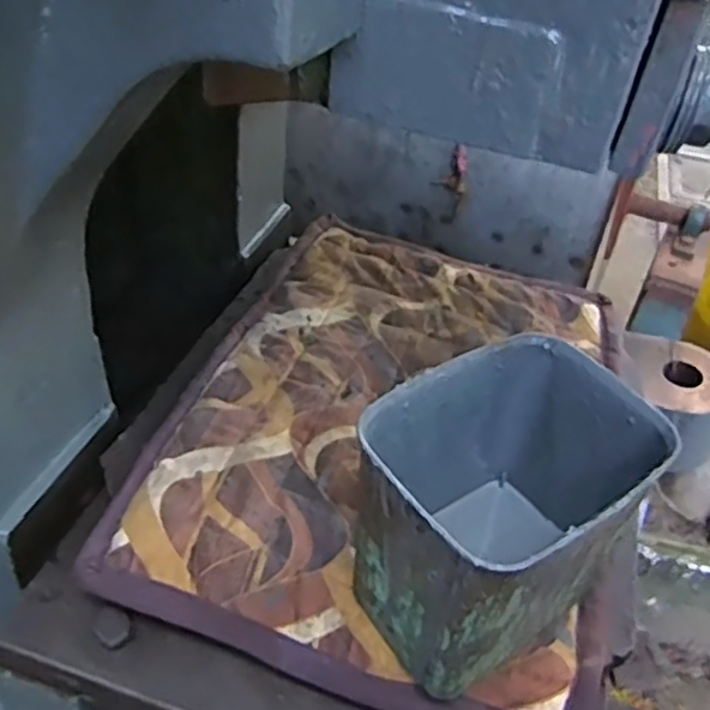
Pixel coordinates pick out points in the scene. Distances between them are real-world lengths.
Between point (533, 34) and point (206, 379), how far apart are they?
0.382 metres

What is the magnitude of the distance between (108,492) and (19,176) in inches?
10.40

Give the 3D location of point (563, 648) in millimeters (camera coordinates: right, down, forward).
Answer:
(133, 188, 461)

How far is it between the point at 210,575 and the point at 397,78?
0.329 m

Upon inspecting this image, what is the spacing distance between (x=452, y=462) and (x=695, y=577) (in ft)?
3.447

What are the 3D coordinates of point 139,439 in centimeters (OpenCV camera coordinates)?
(-16.4, 6.4, 55.9)

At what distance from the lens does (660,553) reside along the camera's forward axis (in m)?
1.302

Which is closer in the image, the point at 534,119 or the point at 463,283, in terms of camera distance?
the point at 534,119

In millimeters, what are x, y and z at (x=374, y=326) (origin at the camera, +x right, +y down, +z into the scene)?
(19, -27, 679)

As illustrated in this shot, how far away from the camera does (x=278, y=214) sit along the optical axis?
824mm

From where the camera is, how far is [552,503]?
0.493 metres

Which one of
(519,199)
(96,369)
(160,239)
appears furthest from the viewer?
(519,199)

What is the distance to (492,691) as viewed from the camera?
0.434 metres

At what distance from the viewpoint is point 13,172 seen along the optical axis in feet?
1.140

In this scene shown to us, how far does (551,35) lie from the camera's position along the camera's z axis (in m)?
0.327

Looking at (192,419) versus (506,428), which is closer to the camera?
(506,428)

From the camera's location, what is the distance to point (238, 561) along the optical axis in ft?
1.589

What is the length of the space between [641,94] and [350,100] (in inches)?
5.72

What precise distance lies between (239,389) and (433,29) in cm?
34.5

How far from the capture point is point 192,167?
75.5 cm

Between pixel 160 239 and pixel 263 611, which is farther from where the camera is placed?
pixel 160 239

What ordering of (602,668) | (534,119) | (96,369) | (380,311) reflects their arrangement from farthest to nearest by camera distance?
(380,311), (96,369), (602,668), (534,119)

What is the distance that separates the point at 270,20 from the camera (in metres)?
0.276
